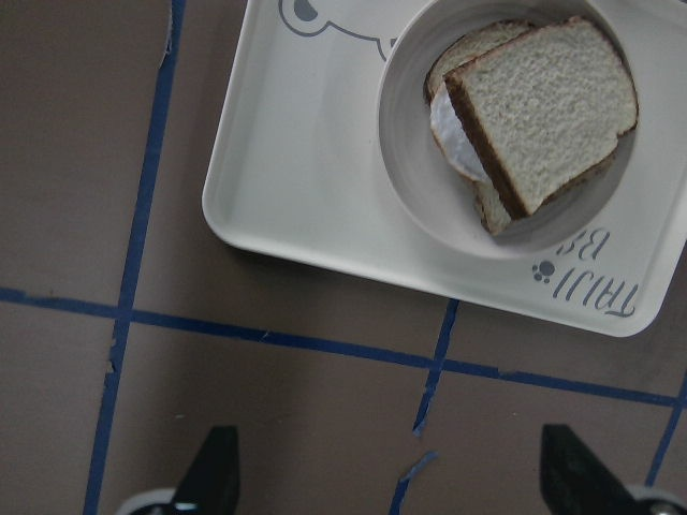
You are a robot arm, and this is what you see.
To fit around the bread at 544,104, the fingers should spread 4.3 in.
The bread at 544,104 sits 12.3 in from the camera.
